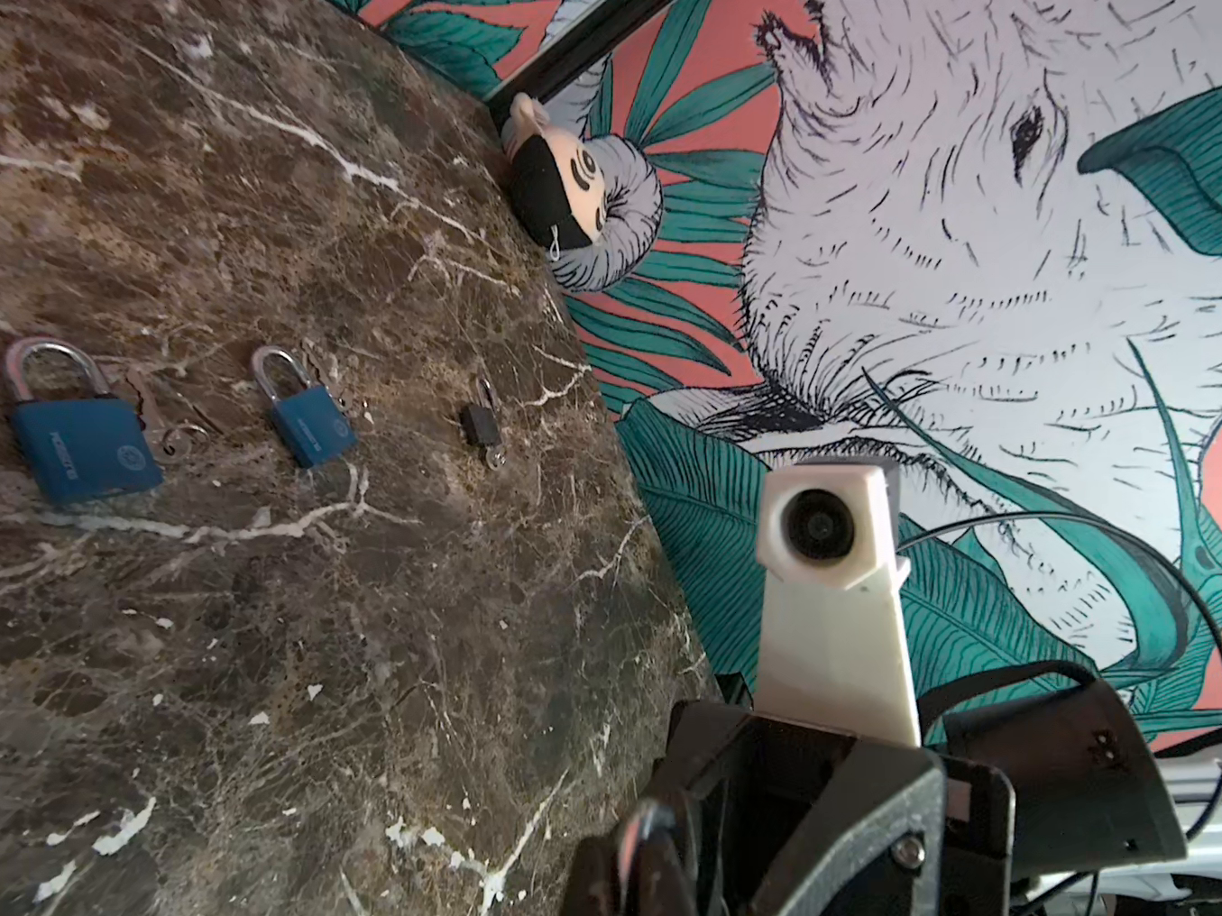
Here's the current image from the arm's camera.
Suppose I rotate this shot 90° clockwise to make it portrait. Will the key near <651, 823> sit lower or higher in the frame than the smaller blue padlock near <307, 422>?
Lower

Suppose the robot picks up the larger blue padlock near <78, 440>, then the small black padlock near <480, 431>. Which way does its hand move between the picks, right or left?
Right

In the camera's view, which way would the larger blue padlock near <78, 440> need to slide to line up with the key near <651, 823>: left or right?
Right

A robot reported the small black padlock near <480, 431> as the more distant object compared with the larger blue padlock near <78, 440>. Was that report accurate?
Yes

